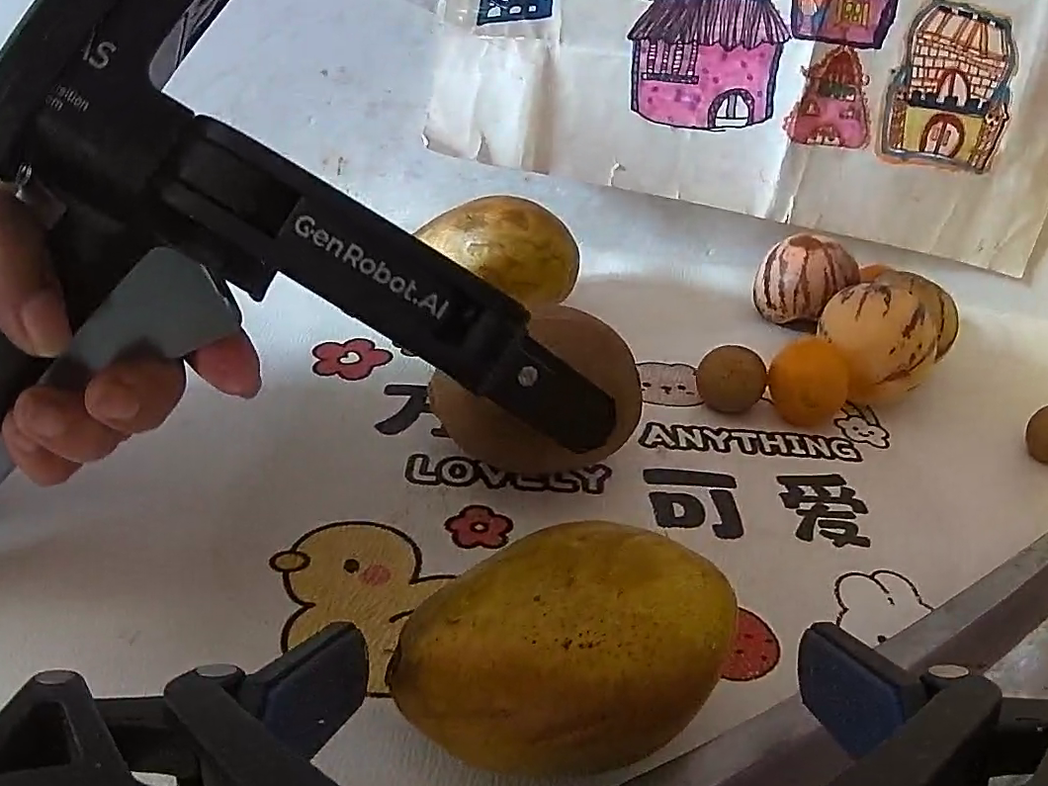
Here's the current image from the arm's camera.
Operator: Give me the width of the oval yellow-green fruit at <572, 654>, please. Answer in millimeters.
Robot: About 71 mm
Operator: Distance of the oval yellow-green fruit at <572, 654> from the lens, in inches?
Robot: About 5.6 in
